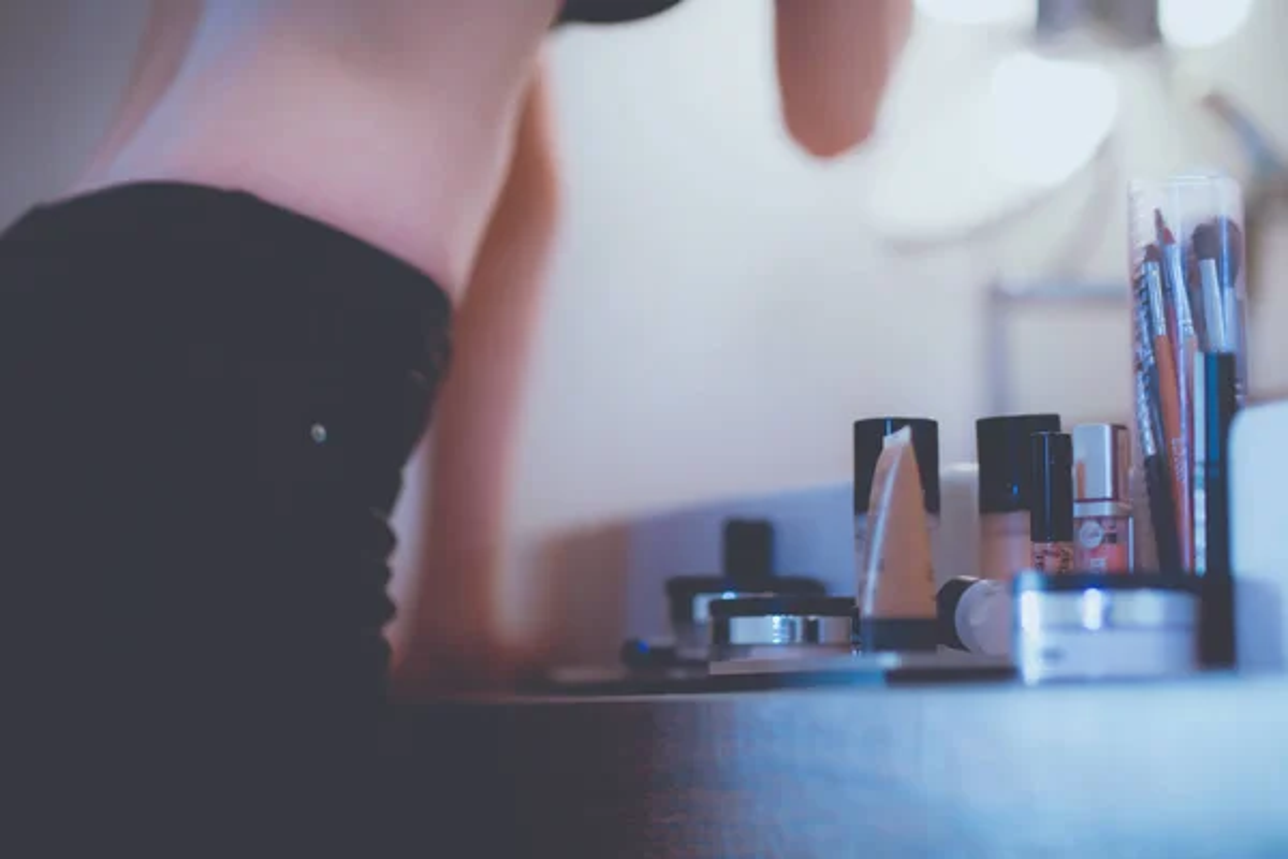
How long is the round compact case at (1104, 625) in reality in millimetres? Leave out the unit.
69

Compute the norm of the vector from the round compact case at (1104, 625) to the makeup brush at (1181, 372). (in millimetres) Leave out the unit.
169

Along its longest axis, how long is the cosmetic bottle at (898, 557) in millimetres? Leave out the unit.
91

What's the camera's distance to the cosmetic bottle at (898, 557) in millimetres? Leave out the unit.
847

